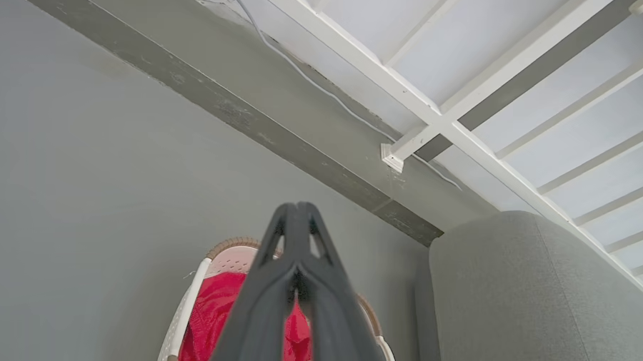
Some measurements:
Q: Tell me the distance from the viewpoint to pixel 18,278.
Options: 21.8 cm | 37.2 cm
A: 37.2 cm
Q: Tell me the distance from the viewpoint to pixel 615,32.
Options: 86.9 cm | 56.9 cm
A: 86.9 cm
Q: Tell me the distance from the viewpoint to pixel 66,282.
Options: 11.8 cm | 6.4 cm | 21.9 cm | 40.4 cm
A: 40.4 cm
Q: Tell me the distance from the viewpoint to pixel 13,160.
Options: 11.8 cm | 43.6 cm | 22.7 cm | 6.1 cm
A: 43.6 cm
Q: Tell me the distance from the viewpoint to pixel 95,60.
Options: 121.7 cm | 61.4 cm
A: 61.4 cm
